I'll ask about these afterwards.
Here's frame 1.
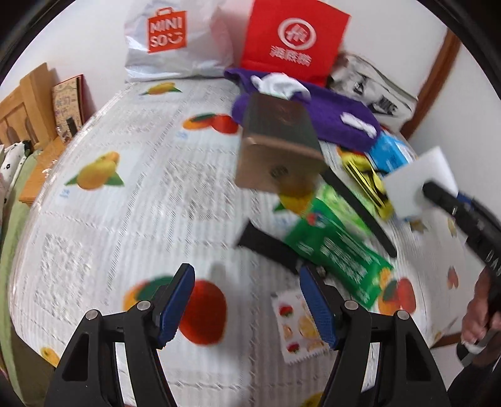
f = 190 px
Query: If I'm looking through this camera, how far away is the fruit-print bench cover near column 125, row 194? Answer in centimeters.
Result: Depth: 16.7cm.
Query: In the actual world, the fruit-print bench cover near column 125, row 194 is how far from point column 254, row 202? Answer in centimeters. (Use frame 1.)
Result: Close to 13.4cm.
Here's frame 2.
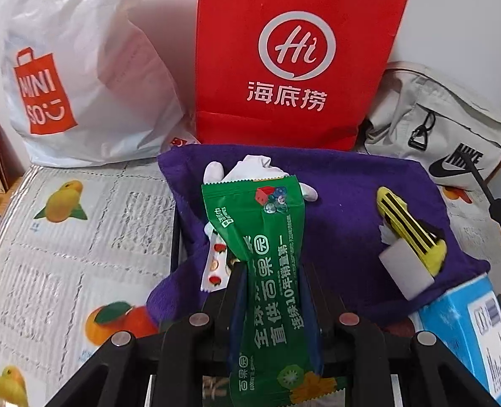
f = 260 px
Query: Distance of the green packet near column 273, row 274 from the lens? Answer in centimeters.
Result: Roughly 11.5cm.
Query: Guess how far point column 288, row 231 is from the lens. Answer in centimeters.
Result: I'd estimate 12.6cm.
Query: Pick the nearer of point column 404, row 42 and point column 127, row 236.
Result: Point column 127, row 236 is in front.
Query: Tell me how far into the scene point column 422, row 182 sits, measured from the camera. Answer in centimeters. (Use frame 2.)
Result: Approximately 30.7cm.
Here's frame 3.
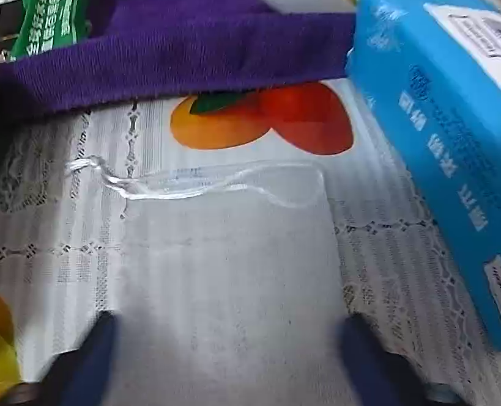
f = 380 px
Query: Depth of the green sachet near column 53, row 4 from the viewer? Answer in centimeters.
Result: I'd say 18.6cm.
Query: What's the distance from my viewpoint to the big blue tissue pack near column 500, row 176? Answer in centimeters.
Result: 9.9cm or so.
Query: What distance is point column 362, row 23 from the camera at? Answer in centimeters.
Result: Its depth is about 15.2cm.
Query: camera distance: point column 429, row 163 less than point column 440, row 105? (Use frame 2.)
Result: no
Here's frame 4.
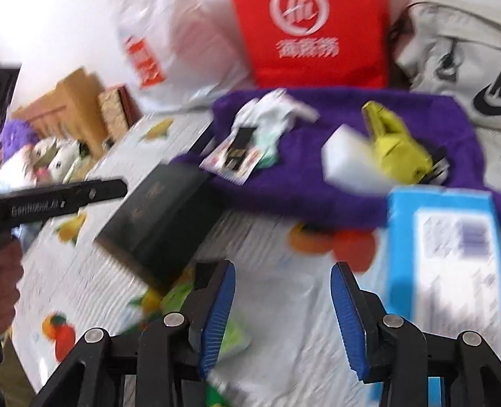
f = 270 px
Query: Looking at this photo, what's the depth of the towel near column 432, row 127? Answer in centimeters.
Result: 28.0cm from the camera.
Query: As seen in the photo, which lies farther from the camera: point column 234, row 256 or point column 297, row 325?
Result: Point column 234, row 256, it's more distant.
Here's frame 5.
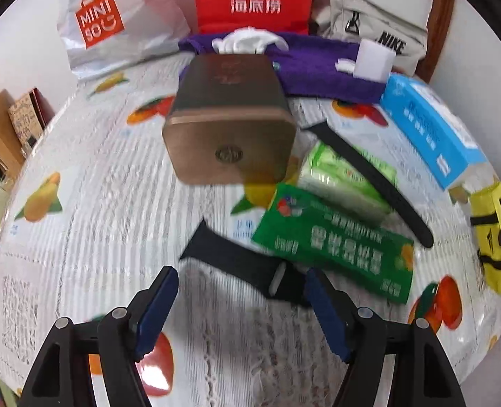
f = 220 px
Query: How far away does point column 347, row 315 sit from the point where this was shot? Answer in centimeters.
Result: I'd say 6.9cm.
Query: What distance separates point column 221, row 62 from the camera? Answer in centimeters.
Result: Estimated at 15.4cm.
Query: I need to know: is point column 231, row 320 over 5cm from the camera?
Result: yes
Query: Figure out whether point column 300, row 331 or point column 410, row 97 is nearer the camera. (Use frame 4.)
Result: It's point column 300, row 331.
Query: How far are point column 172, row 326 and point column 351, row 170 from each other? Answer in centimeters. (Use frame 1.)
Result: I get 26.3cm.
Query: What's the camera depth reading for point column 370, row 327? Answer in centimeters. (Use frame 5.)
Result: About 6.1cm from the camera.
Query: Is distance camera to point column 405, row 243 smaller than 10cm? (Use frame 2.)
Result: no
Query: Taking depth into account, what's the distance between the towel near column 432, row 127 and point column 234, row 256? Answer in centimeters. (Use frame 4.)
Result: Around 28.4cm.
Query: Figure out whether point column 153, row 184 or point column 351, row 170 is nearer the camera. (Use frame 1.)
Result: Point column 153, row 184 is in front.
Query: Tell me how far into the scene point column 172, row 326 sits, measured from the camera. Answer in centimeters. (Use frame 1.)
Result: Somewhere near 7.1cm.
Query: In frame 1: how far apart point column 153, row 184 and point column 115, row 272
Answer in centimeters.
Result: Estimated: 9.5cm.
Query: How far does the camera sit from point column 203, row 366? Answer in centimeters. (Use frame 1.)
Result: The camera is 10.9cm from point column 203, row 366.
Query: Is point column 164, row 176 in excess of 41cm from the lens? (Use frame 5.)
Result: no
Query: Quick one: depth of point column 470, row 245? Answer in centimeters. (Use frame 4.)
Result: Approximately 13.7cm.
